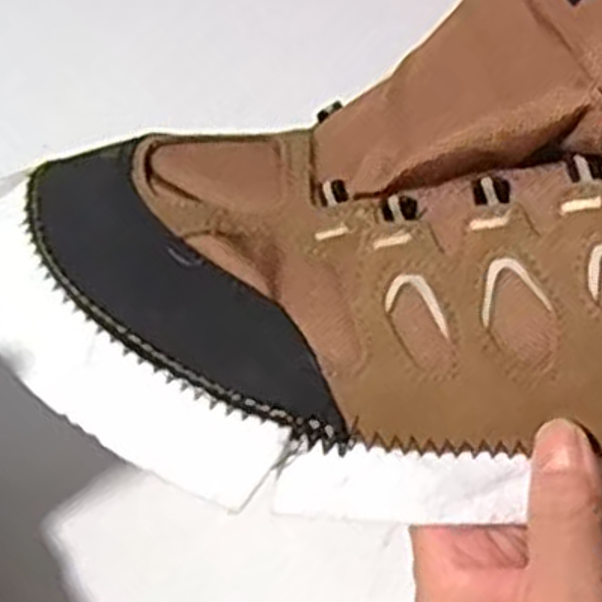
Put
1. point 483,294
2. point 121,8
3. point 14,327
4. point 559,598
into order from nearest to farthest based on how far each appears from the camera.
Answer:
1. point 559,598
2. point 483,294
3. point 14,327
4. point 121,8

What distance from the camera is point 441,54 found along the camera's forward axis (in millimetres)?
295

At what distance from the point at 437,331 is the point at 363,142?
60 millimetres

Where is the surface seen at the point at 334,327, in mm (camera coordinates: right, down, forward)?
(10, 7, 290)

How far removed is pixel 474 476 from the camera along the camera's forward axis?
0.925 ft

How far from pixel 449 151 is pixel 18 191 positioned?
138 mm

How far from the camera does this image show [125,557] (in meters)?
0.377

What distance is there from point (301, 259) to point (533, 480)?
0.300 feet

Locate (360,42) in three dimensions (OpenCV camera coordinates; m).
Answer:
(0.031, -0.133, 0.529)

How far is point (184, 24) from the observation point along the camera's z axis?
51.5cm

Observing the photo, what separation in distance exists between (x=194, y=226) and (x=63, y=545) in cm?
14.6

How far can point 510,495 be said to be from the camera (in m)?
0.282

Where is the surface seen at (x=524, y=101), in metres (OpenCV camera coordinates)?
(0.058, -0.052, 0.262)

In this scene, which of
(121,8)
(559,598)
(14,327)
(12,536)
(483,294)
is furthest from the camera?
(121,8)

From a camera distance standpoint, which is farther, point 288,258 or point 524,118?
point 288,258

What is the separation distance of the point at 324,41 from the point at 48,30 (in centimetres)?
13.5

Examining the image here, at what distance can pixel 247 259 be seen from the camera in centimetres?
30.2

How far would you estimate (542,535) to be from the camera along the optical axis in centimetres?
26.2

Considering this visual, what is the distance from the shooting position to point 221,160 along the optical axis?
12.66 inches

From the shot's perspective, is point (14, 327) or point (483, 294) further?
point (14, 327)

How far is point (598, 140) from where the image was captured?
0.252 metres

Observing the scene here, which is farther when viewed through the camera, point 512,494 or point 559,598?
point 512,494

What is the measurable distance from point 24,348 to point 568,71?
17.1cm
